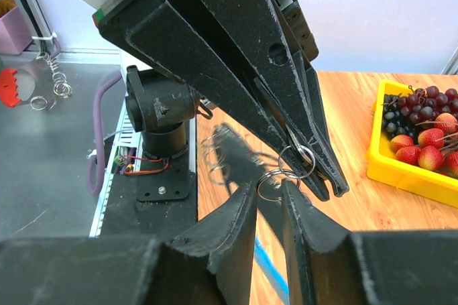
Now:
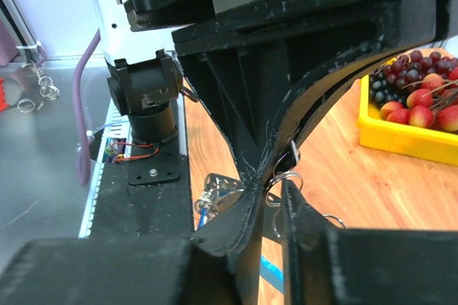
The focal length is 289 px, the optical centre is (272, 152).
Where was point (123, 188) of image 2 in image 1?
[131, 203]
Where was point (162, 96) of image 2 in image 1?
[177, 115]
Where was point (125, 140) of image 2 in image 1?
[135, 151]
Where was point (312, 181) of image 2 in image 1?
hidden
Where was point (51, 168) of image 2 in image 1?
[60, 174]
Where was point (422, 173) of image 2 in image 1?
[424, 213]
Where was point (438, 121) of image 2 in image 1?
[447, 164]
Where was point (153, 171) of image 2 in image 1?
[162, 188]
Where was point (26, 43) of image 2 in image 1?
[41, 33]
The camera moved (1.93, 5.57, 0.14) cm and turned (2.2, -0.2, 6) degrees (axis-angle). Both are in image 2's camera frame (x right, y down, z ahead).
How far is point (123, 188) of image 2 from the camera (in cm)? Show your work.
In image 1: (131, 203)
Lens distortion: small
Without the rotation = (131, 203) rotated by (-2.2, 0.2, -6) degrees = (138, 229)
Disparity in y = 229 - 188 = 41 px
Pixels from centre = 229 - 152 = 77 px
Depth = (focal length × move down - pixels from centre × move ahead) / disparity = (289 × 5.57 - 77 × 0.14) / 41 = (1609.73 - 10.78) / 41 = 1598.95 / 41 = 39.0 cm
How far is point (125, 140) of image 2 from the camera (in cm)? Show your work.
In image 1: (135, 151)
Lens distortion: small
Without the rotation = (135, 151) rotated by (-2.2, 0.2, -6) degrees = (137, 176)
Disparity in y = 176 - 140 = 36 px
Pixels from centre = 176 - 152 = 24 px
Depth = (focal length × move down - pixels from centre × move ahead) / disparity = (289 × 5.57 - 24 × 0.14) / 36 = (1609.73 - 3.36) / 36 = 1606.37 / 36 = 44.6 cm
